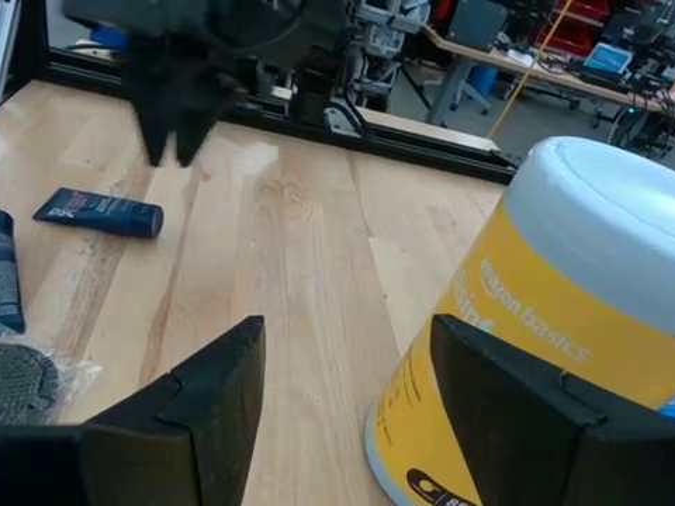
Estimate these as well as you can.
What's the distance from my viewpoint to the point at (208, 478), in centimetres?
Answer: 6.4 cm
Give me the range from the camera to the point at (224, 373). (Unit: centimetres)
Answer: 7.2 cm
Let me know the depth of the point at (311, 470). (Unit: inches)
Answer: 11.0 in
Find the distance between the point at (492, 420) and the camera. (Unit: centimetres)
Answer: 8.0 cm
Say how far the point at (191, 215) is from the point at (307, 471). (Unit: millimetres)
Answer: 263 mm
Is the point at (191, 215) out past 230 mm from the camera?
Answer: yes
